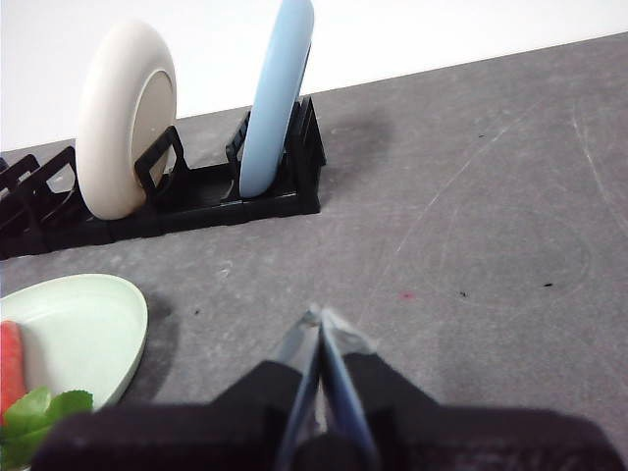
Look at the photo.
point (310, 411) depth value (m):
0.11
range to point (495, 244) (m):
0.33
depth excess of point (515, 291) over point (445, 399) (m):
0.05
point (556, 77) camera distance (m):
0.56
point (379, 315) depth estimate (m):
0.29
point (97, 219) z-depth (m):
0.46
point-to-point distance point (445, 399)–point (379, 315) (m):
0.07
